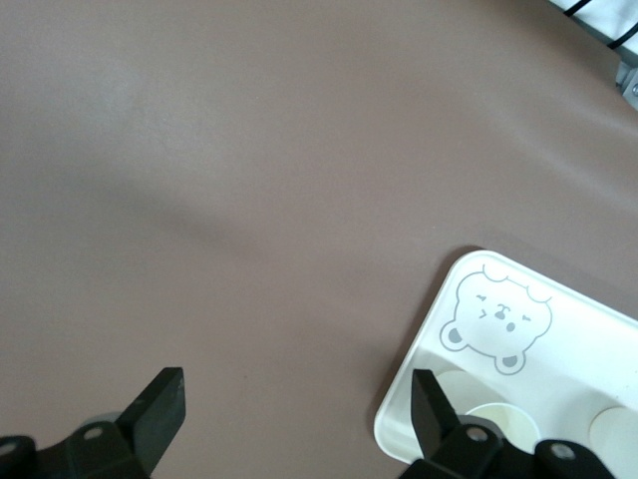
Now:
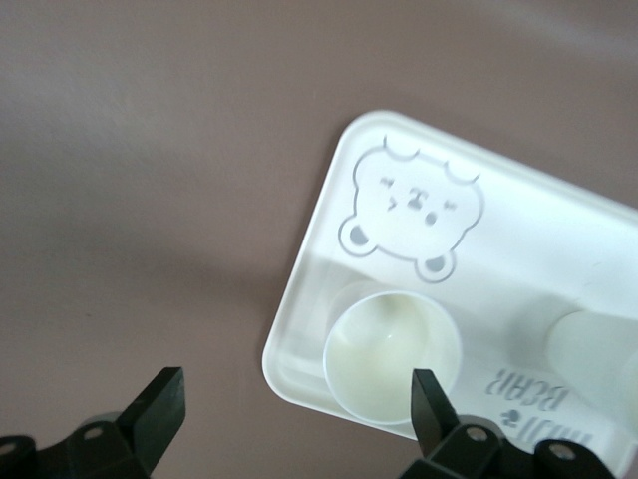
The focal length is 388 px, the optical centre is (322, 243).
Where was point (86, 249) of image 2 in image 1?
[251, 329]
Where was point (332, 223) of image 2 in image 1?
[436, 325]
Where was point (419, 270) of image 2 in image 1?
[497, 365]
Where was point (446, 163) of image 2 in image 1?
[527, 286]
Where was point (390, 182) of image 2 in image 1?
[483, 297]
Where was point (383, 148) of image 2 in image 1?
[481, 272]
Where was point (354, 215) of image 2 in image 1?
[453, 320]
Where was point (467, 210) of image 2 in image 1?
[539, 322]
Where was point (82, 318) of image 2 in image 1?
[242, 379]
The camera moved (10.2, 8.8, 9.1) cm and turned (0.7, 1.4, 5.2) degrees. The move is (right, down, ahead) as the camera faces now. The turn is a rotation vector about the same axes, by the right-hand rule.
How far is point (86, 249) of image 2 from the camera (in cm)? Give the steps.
Same point in image 1: (251, 329)
Lens distortion: small
Without the rotation = (251, 329) rotated by (-0.7, -1.4, -5.2) degrees = (249, 341)
Shift in x = 249 - 86 = 163 px
Pixels from centre = 249 - 322 = -73 px
Depth = (focal length · move right - pixels from centre · move ahead) / shift = (388 · 10.2 - (-73) · 9.1) / 163 = (3957.6 - (-664.3)) / 163 = 4621.9 / 163 = 28.4 cm
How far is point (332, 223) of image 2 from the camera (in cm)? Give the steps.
Same point in image 1: (436, 325)
Lens distortion: small
Without the rotation = (436, 325) rotated by (-0.7, -1.4, -5.2) degrees = (433, 319)
Shift in x = 433 - 332 = 101 px
Pixels from centre = 433 - 322 = 111 px
Depth = (focal length · move right - pixels from centre · move ahead) / shift = (388 · 10.2 - 111 · 9.1) / 101 = (3957.6 - 1010.1) / 101 = 2947.5 / 101 = 29.2 cm
